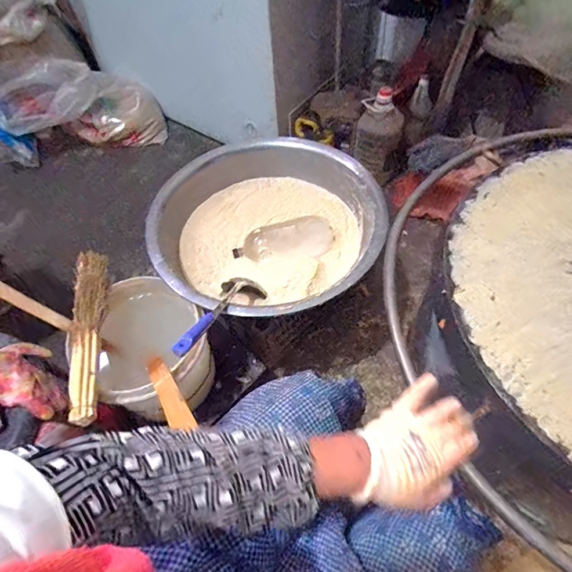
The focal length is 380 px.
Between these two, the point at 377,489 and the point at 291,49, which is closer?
the point at 377,489

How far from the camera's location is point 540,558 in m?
0.83

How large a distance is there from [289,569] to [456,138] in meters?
1.30

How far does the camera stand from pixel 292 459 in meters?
0.34

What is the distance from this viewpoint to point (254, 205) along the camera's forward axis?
39.81 inches

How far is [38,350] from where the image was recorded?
24.88 inches

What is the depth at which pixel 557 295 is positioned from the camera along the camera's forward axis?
55.1 cm

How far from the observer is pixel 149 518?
0.969 feet

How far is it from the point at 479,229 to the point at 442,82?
2.697 feet

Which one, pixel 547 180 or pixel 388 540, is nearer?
pixel 388 540

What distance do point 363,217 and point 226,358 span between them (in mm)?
482

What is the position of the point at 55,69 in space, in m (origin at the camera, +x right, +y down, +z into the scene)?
(-0.841, -0.790, 1.390)

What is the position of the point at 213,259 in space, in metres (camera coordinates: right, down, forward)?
(-0.175, -0.064, 0.920)

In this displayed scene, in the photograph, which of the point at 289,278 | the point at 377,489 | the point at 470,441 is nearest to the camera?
the point at 377,489

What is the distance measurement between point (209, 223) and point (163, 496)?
76.4cm

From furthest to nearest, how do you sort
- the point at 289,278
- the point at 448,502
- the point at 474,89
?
1. the point at 474,89
2. the point at 289,278
3. the point at 448,502

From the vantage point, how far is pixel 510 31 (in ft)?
3.46

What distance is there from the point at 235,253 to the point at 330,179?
21.48 inches

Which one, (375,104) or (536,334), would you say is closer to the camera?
(536,334)

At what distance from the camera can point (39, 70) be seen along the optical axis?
56.68 inches

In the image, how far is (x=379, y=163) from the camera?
137.7cm

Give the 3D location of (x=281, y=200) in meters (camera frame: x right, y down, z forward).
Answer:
(-0.013, -0.228, 1.016)

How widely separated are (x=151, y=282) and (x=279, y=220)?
1.150 feet
